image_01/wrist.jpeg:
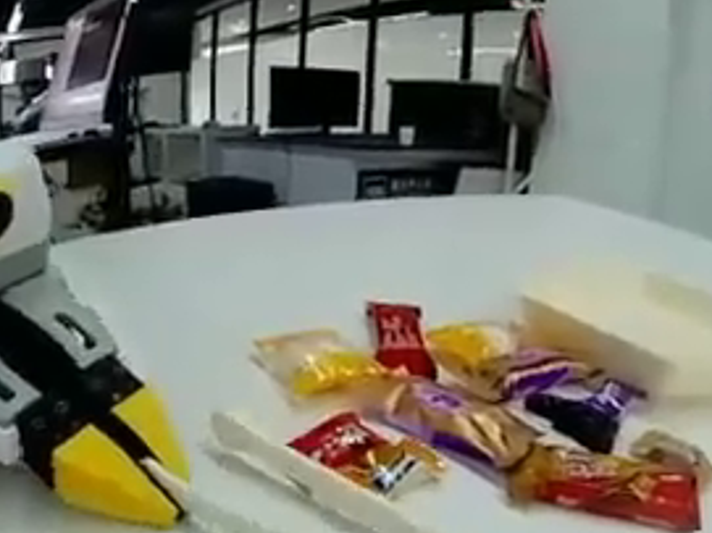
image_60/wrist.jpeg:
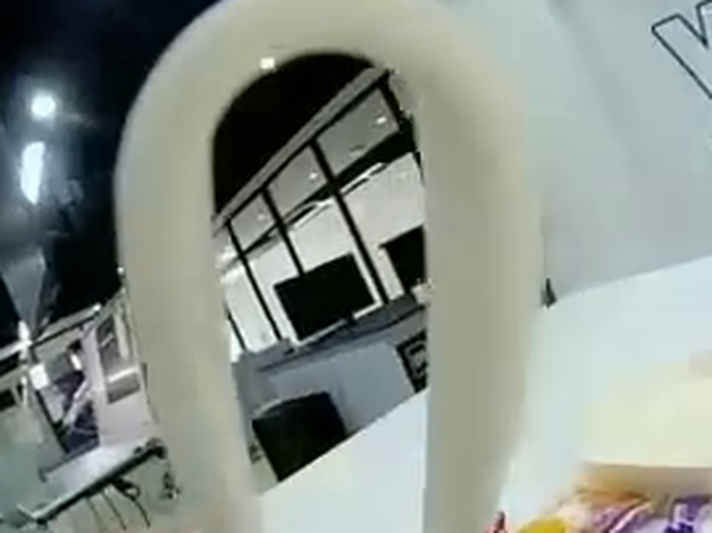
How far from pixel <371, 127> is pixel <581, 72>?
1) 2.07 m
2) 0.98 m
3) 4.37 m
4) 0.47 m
1
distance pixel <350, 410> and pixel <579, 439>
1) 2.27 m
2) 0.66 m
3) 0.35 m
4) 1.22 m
1
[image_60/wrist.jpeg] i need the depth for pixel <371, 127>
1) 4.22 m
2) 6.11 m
1
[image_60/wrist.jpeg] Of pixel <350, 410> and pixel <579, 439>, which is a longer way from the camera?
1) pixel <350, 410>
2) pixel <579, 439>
1
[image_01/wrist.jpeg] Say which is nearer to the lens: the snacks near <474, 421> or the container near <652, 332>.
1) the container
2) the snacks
2
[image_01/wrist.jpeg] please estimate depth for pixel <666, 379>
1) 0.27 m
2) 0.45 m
1
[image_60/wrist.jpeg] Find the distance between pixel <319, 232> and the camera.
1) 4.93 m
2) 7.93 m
1
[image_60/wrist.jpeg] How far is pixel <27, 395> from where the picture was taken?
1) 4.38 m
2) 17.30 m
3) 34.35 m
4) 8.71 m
1
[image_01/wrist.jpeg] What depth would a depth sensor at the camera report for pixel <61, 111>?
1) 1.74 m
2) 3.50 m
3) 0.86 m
3
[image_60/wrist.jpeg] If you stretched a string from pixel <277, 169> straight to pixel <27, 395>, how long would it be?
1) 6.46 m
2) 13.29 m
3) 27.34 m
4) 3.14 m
4
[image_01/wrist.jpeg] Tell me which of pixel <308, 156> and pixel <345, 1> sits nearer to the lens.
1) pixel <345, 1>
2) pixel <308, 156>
2
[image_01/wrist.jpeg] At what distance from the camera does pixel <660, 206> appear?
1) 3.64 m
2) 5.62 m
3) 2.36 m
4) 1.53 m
3
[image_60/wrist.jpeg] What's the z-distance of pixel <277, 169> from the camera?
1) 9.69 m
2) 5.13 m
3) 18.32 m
2
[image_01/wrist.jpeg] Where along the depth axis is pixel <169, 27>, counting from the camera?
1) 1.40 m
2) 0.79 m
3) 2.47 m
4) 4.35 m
3
